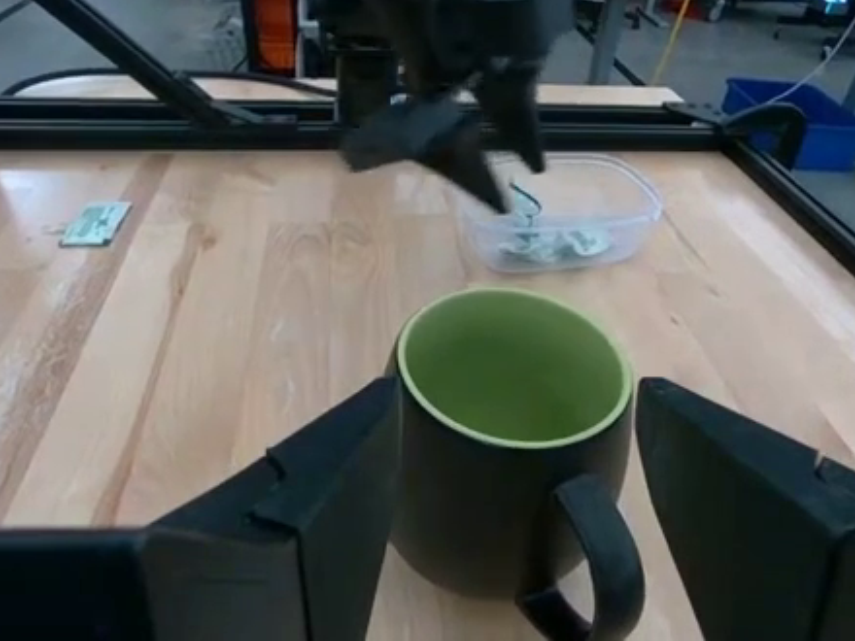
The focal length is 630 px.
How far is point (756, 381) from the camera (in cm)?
38.0
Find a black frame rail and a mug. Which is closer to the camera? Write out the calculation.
Black frame rail: pixel (173, 123), depth ≈ 55.8 cm
Mug: pixel (515, 399), depth ≈ 27.0 cm
Depths: 27.0 < 55.8
Answer: mug
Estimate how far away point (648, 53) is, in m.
3.60
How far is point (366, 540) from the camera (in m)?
0.08
